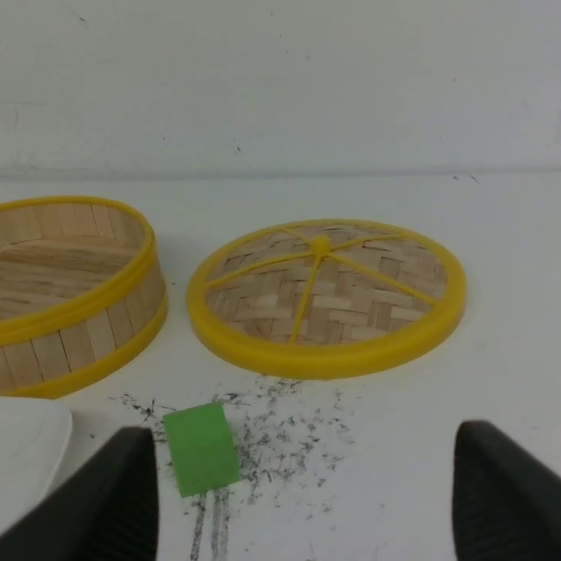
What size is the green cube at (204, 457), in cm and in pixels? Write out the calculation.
Actual size ≈ 4.7 cm
Opposite edges: (191, 407), (212, 488)
Size in the image = √((212 − 191)² + (488 − 407)²) = 84 px
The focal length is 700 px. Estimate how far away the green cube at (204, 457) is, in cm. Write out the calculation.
Depth = focal length × actual size / size in the image = 700 × 4.7 / 84 = 39.2 cm
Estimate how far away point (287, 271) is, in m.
0.55
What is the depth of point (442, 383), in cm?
46.6
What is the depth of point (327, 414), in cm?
45.0
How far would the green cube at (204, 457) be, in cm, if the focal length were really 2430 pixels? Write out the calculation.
Depth = focal length × actual size / size in the image = 2430 × 4.7 / 84 = 136.0 cm
